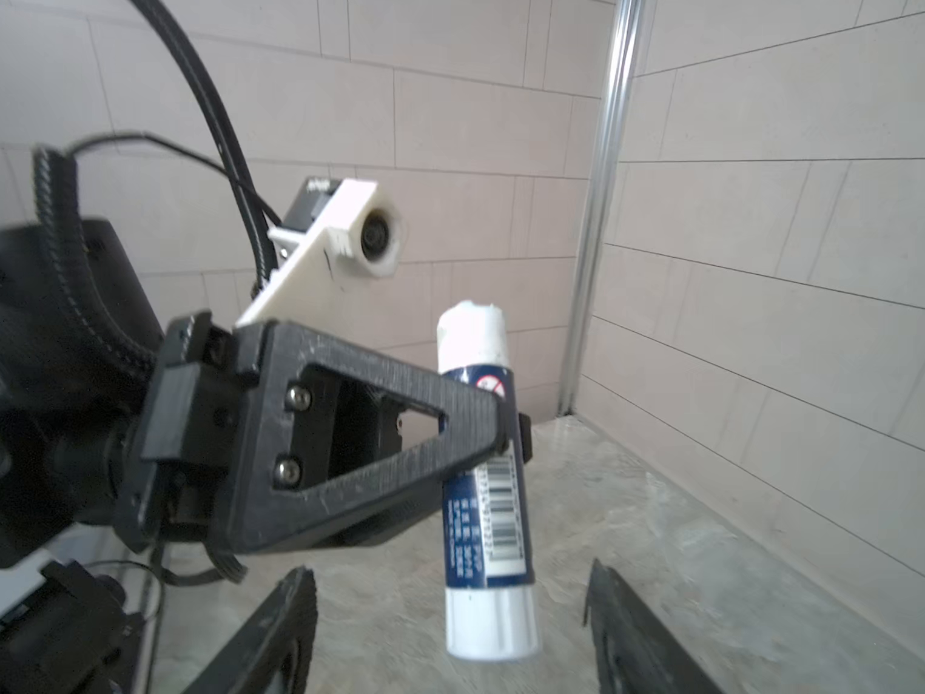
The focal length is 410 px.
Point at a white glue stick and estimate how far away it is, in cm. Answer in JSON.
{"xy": [492, 631], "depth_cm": 10.1}
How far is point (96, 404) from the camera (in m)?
0.169
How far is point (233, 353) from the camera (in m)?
0.135
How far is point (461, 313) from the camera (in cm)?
13.1
